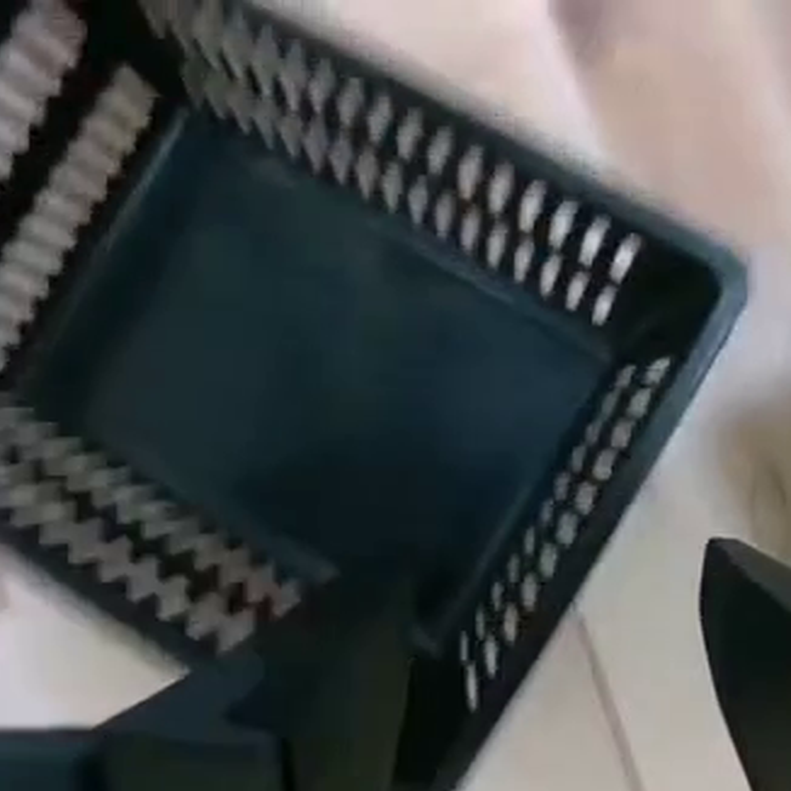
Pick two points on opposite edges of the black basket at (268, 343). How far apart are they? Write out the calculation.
True span ≈ 10.7 cm
Edges: (85, 596), (398, 82)
Apparent span = √((398 − 85)² + (596 − 82)²) = 602 px
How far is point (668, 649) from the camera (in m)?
0.183
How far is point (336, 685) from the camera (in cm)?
6.9
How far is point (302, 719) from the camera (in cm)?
6.1
